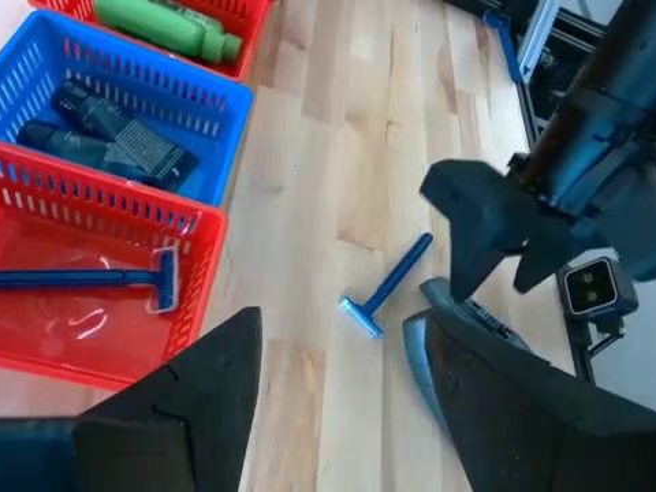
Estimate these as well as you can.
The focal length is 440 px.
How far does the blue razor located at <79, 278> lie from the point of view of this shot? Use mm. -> About 254 millimeters from the camera.
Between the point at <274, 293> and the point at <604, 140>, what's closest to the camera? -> The point at <604, 140> sits closer.
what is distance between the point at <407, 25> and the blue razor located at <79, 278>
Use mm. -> approx 485 millimeters
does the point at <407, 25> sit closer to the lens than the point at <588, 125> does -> no
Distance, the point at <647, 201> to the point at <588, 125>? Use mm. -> Looks like 50 millimeters.
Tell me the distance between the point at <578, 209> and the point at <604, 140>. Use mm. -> roughly 40 millimeters
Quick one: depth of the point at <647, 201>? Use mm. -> It's roughly 237 millimeters from the lens.
